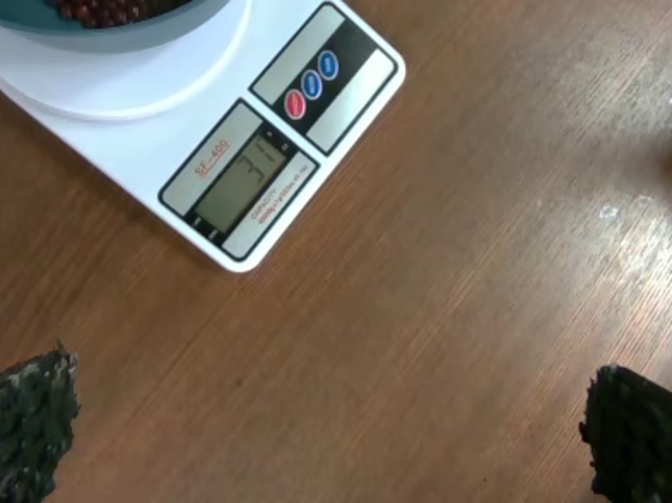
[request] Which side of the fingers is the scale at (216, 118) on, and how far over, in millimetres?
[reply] left by 65mm
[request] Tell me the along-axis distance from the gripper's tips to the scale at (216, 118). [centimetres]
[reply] 20.7cm
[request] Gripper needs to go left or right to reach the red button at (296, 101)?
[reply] left
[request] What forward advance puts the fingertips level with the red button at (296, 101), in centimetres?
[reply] 22.0cm
